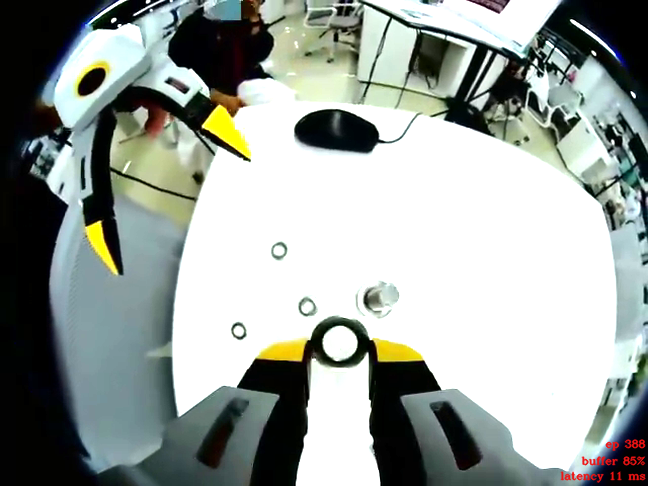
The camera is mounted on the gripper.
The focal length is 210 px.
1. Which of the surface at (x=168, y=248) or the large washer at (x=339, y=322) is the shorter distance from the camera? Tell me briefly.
The large washer at (x=339, y=322) is in front.
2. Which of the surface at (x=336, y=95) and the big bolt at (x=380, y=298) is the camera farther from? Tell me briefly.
The surface at (x=336, y=95), by depth.
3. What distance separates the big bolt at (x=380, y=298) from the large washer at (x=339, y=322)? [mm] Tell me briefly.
Roughly 33 millimetres in a straight line.
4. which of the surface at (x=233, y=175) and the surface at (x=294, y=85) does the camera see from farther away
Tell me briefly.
The farther one is the surface at (x=294, y=85).
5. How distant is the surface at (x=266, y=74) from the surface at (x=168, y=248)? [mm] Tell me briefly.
My estimate is 941 millimetres.
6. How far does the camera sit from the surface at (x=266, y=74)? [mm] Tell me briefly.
About 713 millimetres from the camera.
